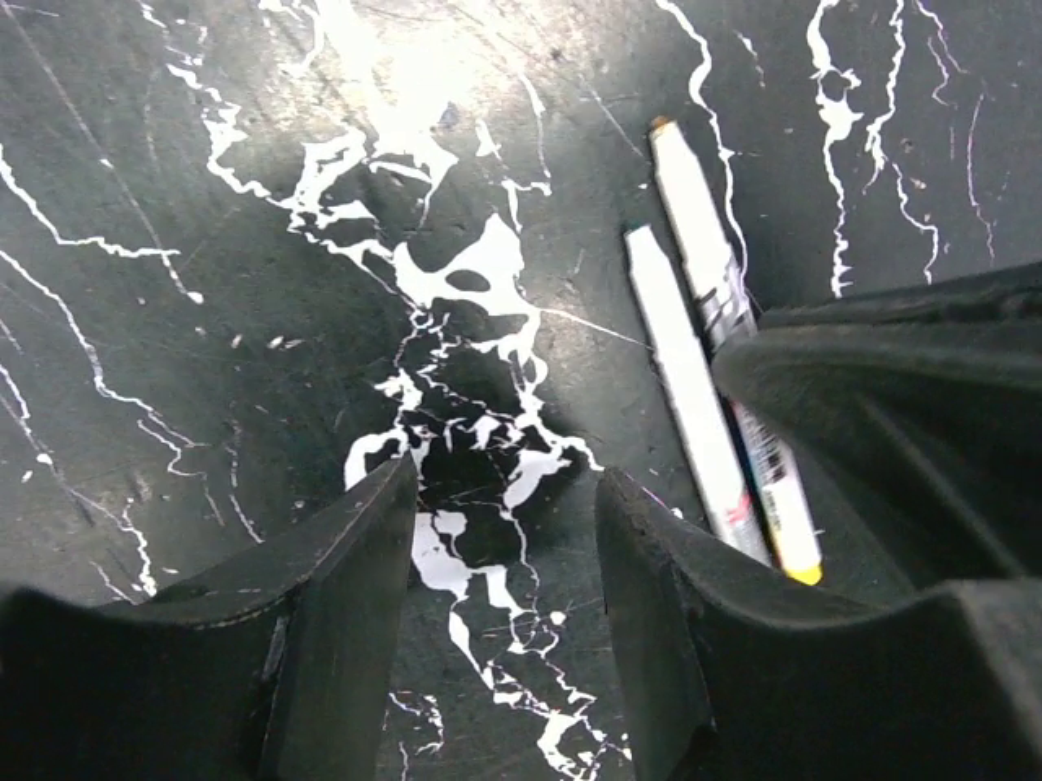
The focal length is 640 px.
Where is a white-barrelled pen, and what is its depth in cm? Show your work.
Position in the image: (656, 288)
Edges: (672, 405), (715, 392)
Size in pixels = sqrt((715 - 672)^2 + (405 - 392)^2) = 45 px
Actual size ≈ 1.1 cm
Depth = focal length * actual size / size in pixels = 640 * 1.1 / 45 = 15.6 cm
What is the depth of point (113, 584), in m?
0.144
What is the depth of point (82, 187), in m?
0.119
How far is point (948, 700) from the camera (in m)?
0.034
